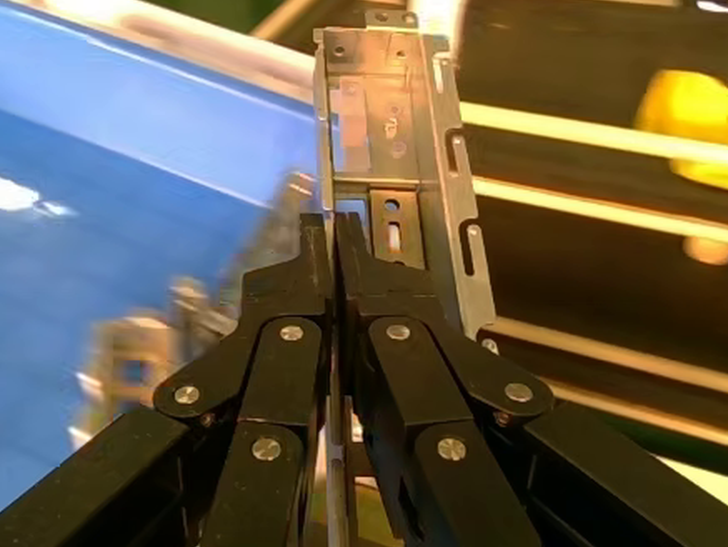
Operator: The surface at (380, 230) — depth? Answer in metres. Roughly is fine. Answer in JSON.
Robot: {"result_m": 0.19}
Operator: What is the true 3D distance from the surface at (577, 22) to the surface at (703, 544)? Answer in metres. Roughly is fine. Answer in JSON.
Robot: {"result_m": 1.52}
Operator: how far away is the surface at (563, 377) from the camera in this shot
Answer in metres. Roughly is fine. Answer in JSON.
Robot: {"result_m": 1.25}
